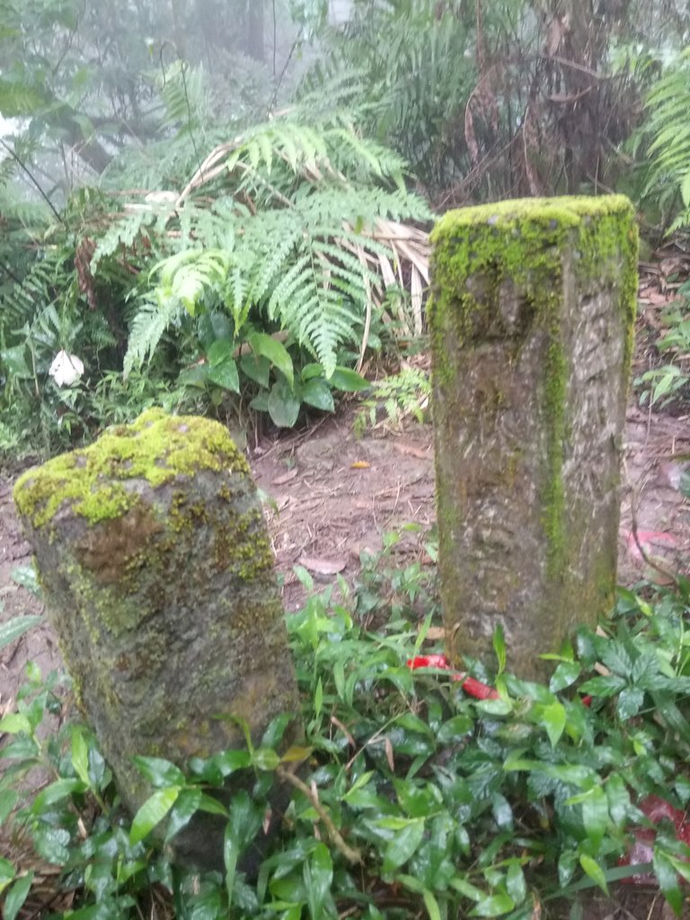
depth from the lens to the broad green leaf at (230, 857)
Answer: 26.6 inches
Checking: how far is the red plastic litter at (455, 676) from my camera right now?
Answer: 33.6 inches
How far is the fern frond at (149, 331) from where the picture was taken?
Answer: 55.5 inches
